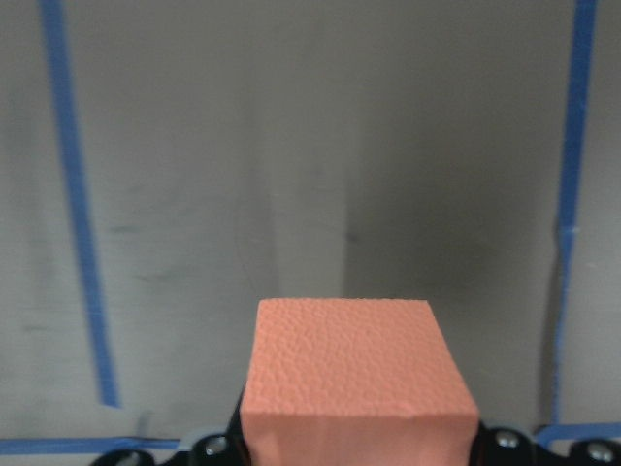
the spot at column 104, row 361 distance to camera = 23.4 cm
the spot at column 58, row 290 depth from viewpoint = 22.4 cm
the spot at column 81, row 433 depth value = 24.2 cm
the spot at column 138, row 112 depth (from camera) = 20.6 cm
the spot at column 11, row 48 depth (from camera) = 19.9 cm
the spot at column 445, row 295 depth from viewpoint = 23.1 cm
